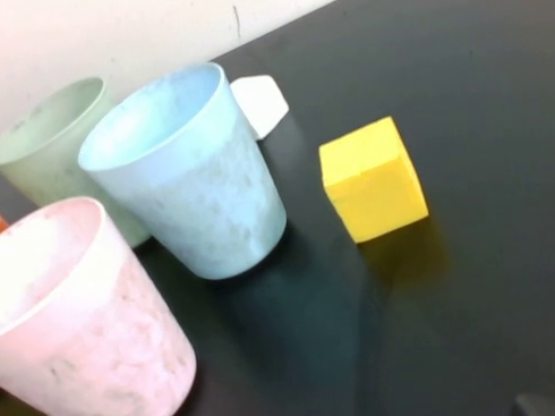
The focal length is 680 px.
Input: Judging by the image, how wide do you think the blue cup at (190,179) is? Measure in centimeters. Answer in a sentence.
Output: The blue cup at (190,179) is approximately 6.6 cm in width.
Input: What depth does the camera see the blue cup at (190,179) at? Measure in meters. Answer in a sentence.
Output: From the viewpoint of this photo, the blue cup at (190,179) is 0.300 m away.
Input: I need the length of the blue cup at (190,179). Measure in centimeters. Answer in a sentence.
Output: In the real world, the longest dimension of the blue cup at (190,179) is about 11.1 cm.
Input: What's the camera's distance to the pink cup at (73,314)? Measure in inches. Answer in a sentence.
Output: From the viewpoint of this photo, the pink cup at (73,314) is 9.5 in away.
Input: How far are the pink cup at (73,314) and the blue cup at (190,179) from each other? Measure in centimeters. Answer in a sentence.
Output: The distance from the pink cup at (73,314) to the blue cup at (190,179) is 8.7 cm.
